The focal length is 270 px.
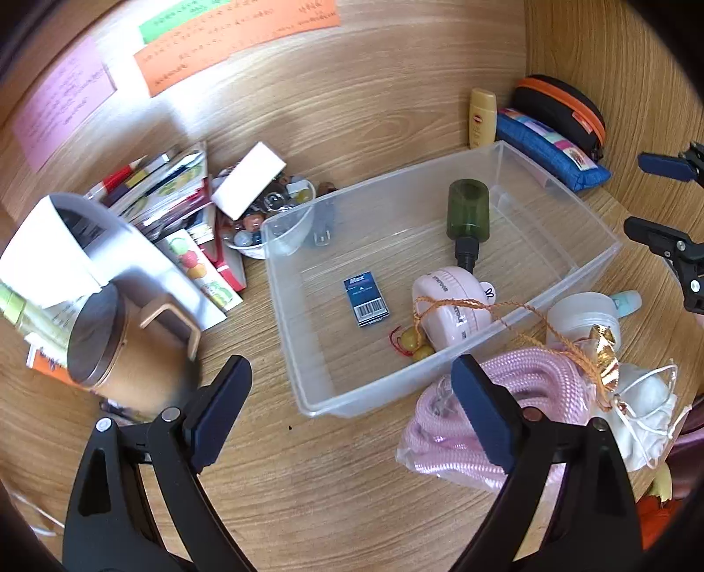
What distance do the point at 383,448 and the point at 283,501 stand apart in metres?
0.091

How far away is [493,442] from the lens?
0.215ft

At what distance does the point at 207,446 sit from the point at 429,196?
0.861ft

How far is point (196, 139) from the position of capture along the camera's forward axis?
22.5 cm

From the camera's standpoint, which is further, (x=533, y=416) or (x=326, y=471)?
(x=326, y=471)

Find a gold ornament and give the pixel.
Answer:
(603,352)

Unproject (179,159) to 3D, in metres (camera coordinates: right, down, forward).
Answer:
(-0.154, -0.113, 0.186)

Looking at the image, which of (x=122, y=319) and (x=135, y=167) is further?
(x=135, y=167)

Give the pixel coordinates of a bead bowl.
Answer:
(264,220)

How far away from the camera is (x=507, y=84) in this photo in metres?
0.294

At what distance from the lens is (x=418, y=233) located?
275mm

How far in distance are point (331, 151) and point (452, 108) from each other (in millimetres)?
193

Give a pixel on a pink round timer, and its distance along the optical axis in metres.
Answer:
(443, 323), 0.153 metres

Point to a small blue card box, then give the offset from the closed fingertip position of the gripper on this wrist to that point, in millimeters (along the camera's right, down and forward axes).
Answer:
(365, 299), offset (12, -23, 100)

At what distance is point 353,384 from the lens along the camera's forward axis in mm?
204

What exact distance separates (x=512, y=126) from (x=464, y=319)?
318mm

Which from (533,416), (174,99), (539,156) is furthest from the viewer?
(539,156)

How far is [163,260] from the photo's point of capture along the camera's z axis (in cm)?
18.1

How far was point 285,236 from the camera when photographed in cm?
23.9

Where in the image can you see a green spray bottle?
[467, 211]

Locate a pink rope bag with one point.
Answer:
(528, 387)

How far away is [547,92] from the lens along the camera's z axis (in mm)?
228

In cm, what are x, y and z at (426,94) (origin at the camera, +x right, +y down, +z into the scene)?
(9.9, -25.4, 28.5)
